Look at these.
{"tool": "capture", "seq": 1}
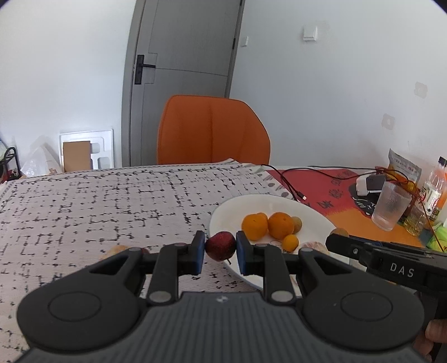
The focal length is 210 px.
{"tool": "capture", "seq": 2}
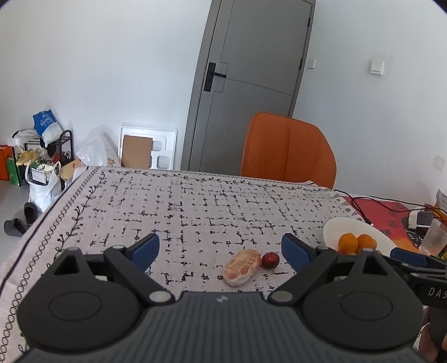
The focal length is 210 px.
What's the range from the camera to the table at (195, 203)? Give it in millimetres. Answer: 380 mm
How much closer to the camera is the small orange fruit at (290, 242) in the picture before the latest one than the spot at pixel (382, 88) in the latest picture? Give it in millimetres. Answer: 502 mm
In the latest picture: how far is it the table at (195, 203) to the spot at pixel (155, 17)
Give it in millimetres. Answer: 1581 mm
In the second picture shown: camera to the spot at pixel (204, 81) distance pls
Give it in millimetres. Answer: 1458 mm
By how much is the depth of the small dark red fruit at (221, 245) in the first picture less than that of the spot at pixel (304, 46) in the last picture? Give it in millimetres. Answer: 1288 mm
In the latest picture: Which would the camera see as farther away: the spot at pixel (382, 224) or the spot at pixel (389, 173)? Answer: The spot at pixel (389, 173)
